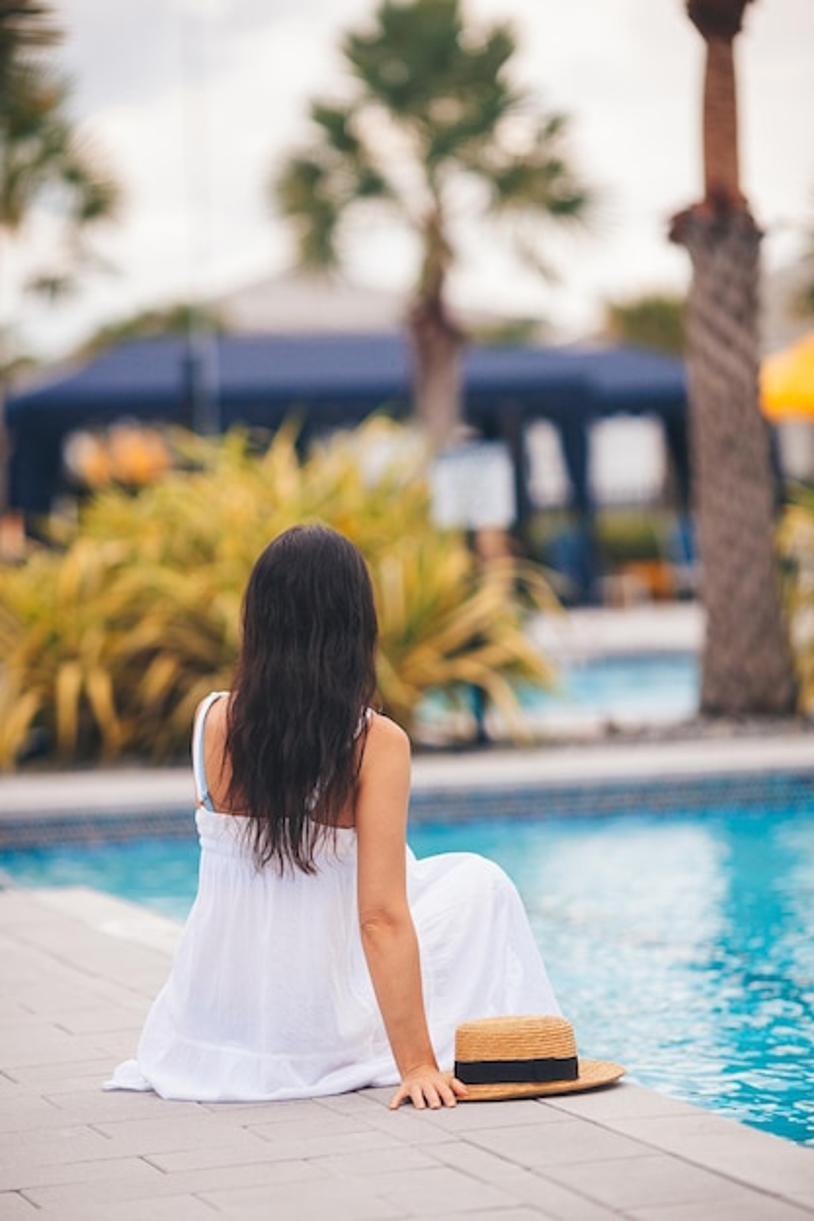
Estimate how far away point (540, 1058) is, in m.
4.512
